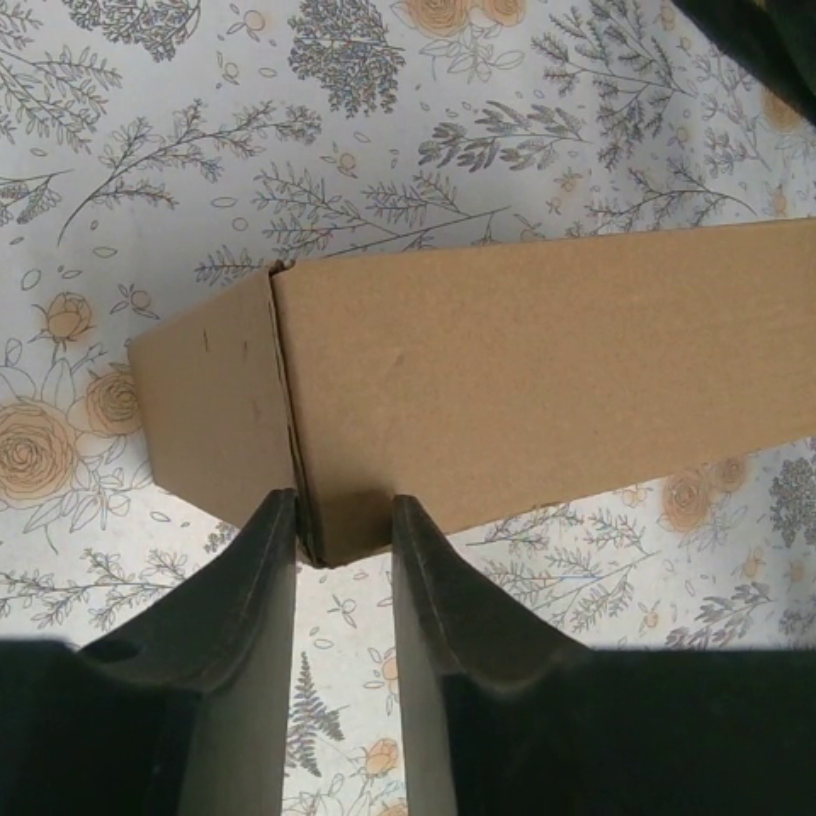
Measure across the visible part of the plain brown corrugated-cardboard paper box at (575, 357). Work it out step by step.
True size ≈ 5.8 cm
Endpoints: (544, 242), (611, 488)
Apparent size = √((611 - 544)² + (488 - 242)²) = 255 px
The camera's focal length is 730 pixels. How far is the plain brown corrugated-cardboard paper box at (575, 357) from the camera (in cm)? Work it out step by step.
Distance from the camera = focal length · true size / apparent size = 730 · 5.8 / 255 = 16.6 cm
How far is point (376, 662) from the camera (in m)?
0.355
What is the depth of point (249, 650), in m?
0.076
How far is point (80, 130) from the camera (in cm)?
29.2
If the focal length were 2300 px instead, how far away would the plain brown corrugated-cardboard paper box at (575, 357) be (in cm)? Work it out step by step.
Distance from the camera = focal length · true size / apparent size = 2300 · 5.8 / 255 = 52.3 cm
